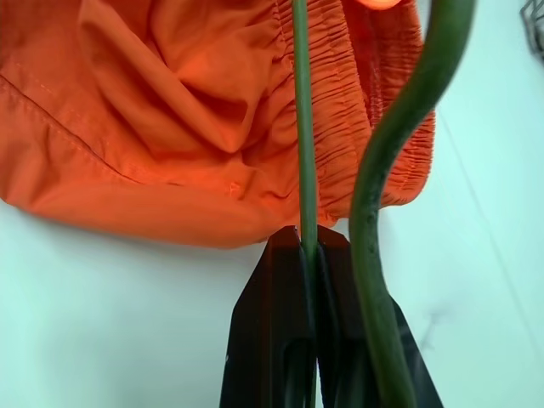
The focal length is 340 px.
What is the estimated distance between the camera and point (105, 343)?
11.8 cm

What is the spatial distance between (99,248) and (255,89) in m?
0.089

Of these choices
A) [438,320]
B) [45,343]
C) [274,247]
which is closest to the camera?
[274,247]

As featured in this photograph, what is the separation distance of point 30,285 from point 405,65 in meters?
0.185

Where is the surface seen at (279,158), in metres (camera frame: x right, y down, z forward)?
(0.005, -0.022, 0.159)

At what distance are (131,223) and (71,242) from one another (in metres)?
0.022

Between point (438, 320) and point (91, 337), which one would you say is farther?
point (438, 320)

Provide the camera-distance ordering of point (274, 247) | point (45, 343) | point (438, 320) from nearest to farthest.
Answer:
point (274, 247), point (45, 343), point (438, 320)

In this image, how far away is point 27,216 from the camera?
0.116 metres

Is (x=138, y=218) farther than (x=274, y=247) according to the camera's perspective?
Yes

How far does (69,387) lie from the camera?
0.111 metres

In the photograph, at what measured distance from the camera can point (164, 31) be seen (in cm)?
14.1

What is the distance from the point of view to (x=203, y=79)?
141 mm

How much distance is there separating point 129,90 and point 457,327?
0.769ft

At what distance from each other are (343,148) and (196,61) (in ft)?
0.238

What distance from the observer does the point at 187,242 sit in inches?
5.00

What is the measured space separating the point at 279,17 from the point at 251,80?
0.029m

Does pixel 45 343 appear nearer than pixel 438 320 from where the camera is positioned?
Yes

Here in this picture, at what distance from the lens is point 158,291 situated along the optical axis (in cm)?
13.0

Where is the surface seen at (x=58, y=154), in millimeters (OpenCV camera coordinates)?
(-82, -19, 127)

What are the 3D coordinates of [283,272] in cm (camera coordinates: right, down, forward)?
(0.3, 1.4, 6.9)

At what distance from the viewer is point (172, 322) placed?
0.130 meters

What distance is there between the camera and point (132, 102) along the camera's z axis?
0.137 metres
